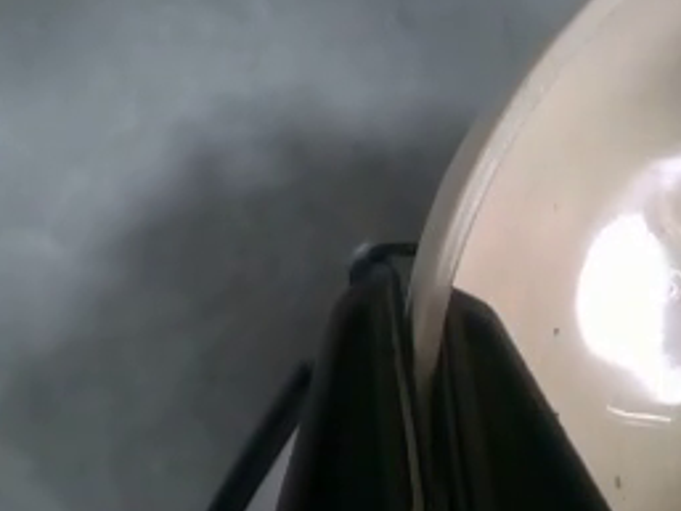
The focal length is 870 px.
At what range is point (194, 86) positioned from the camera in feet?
2.16

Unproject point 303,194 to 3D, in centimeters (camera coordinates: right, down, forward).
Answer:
(-2.8, -4.5, 67.4)

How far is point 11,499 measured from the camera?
670 mm

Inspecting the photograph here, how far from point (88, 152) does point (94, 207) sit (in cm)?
4.1

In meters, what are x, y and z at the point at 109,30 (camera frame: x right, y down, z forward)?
(-0.168, -0.162, 0.651)

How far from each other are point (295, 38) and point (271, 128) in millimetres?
68

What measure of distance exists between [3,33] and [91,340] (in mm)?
232

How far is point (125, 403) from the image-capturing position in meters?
0.67

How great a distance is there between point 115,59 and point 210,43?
0.231 feet

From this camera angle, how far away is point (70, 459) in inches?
26.44

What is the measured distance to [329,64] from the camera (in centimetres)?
66.9

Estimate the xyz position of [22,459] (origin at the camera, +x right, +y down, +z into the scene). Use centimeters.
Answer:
(-25.0, 16.1, 66.7)

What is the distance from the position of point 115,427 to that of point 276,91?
0.949 feet

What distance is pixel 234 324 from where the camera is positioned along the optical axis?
677mm

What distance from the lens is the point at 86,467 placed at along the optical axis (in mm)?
674

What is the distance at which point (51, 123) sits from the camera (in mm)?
651

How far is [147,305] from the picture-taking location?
26.28 inches

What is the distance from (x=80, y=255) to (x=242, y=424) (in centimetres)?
18.2
